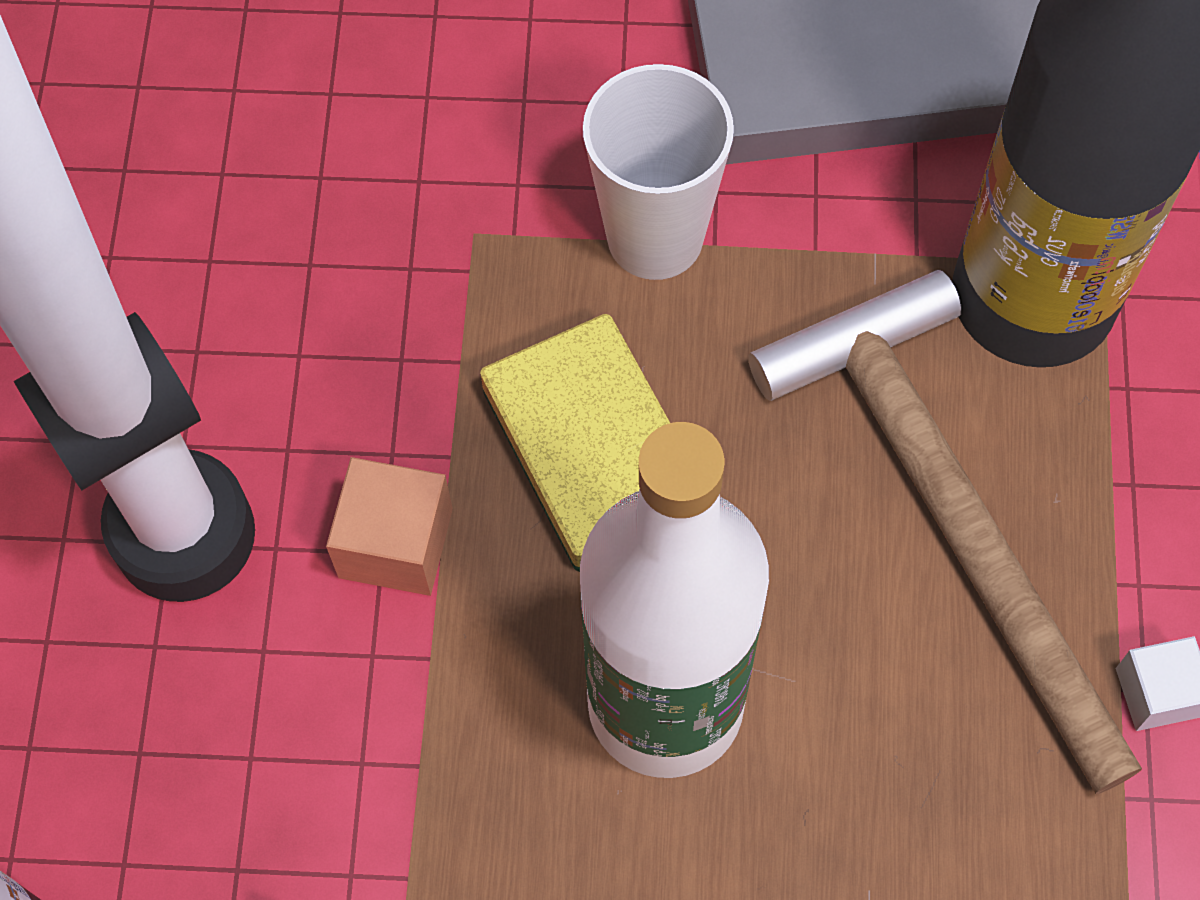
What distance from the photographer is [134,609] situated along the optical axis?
100.3 centimetres

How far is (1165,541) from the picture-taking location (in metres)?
1.010

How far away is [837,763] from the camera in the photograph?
967mm

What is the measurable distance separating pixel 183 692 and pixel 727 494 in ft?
0.943

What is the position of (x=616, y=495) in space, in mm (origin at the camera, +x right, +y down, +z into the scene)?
(8, 22, 994)

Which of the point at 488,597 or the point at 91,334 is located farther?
the point at 488,597

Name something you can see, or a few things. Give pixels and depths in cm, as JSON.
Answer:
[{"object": "bottle", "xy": [671, 610], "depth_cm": 77.3}, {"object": "hammer", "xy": [952, 499], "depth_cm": 99.3}]

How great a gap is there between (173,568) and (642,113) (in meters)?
0.326

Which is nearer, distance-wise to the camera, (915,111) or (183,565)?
(183,565)

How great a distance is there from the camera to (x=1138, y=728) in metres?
0.965

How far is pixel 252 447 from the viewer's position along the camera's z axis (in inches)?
40.81

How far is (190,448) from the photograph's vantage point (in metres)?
1.037

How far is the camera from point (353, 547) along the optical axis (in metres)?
0.963

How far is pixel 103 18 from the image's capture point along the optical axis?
1.142 metres

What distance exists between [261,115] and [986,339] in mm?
415

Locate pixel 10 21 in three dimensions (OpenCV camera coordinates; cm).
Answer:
(-33.4, -24.3, 114.2)

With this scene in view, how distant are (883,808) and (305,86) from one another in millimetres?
506

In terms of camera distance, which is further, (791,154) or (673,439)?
(791,154)
